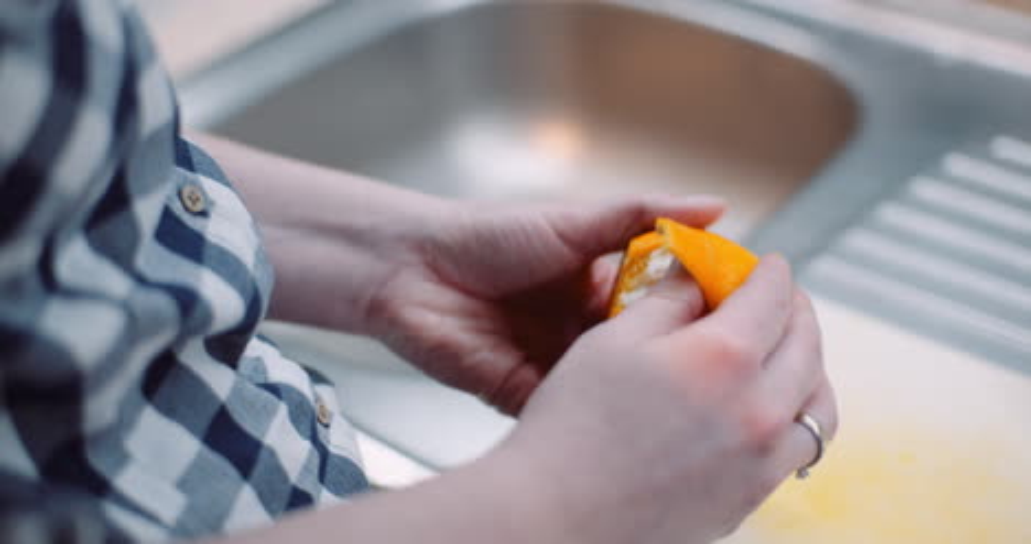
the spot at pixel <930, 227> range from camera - 73.6cm
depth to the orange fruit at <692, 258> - 58.4cm
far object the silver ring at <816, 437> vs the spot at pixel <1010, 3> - the spot at pixel <1010, 3>
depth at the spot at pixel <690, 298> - 57.7cm
